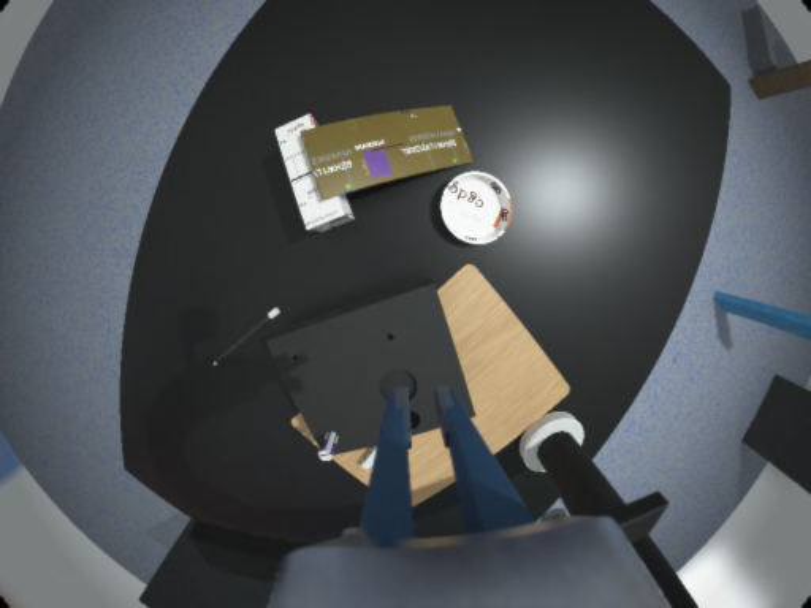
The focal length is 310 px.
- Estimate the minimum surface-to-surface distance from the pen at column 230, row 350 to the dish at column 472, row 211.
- 20 centimeters.
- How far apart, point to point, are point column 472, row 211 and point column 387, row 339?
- 15 centimeters.
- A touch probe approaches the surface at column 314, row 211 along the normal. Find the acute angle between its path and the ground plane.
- 90°.
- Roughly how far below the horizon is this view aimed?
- 79°.
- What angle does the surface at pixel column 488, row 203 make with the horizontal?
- 0°.
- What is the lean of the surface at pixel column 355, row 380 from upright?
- 90°.
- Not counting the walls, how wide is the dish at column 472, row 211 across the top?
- 7 centimeters.
